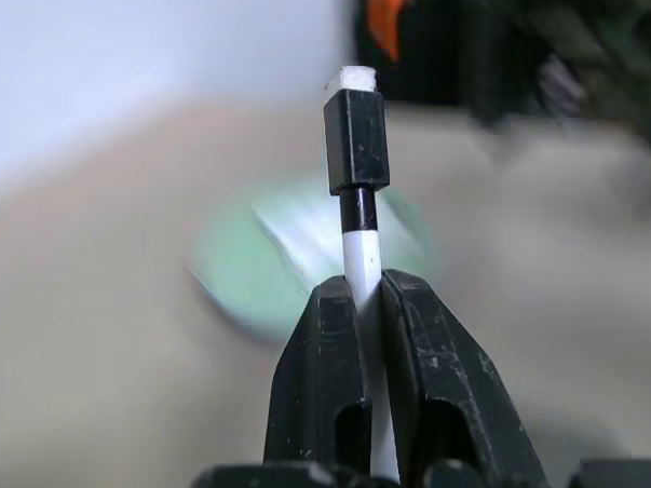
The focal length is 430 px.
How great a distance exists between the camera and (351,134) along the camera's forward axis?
0.099 meters

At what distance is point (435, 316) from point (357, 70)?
62 millimetres

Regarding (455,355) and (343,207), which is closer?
(455,355)

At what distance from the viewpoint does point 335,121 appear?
0.336 feet

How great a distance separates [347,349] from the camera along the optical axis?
6.8 cm

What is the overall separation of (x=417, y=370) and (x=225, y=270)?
1.091 feet

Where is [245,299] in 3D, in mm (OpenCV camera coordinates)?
(-66, 46, 353)

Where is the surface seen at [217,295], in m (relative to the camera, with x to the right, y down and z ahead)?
(-0.090, 0.043, 0.354)

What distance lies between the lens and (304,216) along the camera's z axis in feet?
1.406

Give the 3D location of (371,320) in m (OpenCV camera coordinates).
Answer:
(0.010, 0.016, 0.091)

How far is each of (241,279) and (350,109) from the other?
293mm

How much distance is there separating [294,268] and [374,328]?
29.1 centimetres

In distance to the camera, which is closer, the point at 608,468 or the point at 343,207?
the point at 608,468

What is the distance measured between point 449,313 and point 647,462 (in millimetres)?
32

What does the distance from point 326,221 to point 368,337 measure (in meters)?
0.330

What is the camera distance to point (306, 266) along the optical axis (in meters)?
0.377

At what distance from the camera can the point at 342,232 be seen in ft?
0.334

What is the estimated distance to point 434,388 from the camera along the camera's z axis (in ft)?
0.203

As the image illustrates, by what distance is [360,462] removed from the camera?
6.3cm

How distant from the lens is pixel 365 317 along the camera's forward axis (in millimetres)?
91
